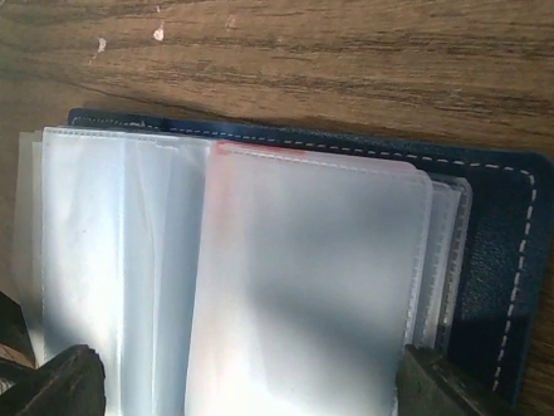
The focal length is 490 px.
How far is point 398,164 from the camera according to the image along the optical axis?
0.329 feet

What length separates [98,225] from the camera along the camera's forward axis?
14.8cm

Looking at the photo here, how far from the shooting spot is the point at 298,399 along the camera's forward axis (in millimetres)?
114

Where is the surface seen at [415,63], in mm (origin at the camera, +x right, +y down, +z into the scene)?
(28, -30, 102)

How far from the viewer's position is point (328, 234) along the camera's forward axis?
0.107 m

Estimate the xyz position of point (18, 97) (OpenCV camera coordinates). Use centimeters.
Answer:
(-11.9, -5.1, 21.6)

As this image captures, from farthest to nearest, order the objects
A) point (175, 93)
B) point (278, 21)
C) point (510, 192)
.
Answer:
point (175, 93) > point (278, 21) > point (510, 192)

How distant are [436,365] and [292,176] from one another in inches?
1.91

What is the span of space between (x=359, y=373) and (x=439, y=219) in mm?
37

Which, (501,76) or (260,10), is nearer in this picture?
(501,76)

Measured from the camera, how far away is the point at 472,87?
3.74 inches

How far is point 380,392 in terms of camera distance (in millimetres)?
104

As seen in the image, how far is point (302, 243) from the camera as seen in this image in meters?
0.110

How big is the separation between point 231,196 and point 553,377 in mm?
75

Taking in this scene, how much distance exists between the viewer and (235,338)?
0.122m

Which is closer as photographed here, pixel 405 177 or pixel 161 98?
pixel 405 177

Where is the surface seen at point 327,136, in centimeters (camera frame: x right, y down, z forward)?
(1.1, -1.7, 11.4)

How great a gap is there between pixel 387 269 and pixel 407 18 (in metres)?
0.052

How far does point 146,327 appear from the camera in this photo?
142 millimetres

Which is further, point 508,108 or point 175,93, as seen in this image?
point 175,93

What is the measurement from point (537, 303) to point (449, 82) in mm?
44

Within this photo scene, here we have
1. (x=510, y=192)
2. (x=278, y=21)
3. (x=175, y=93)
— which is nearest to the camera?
(x=510, y=192)

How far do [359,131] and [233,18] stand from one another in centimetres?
5.1
